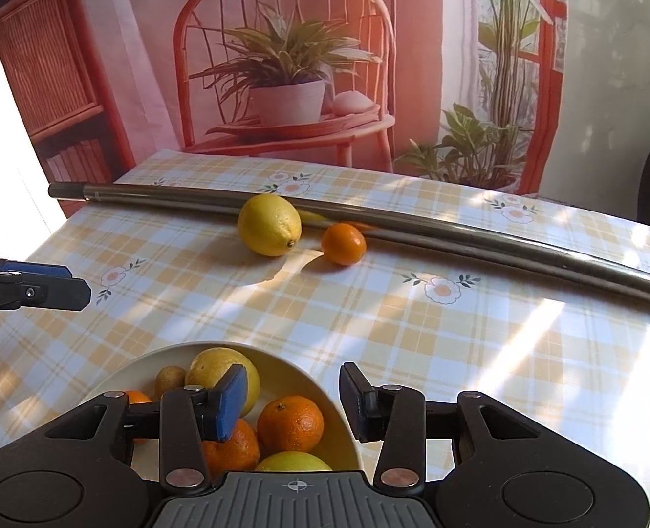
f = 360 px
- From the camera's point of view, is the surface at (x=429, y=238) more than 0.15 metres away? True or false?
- True
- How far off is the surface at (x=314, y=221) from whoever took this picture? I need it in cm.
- About 35.2 centimetres
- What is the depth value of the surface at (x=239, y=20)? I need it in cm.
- About 51.4 centimetres
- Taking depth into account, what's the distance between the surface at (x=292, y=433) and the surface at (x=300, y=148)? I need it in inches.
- About 24.0 inches
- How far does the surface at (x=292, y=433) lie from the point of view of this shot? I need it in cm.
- About 17.8 centimetres
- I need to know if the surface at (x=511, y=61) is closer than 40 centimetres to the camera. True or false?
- False
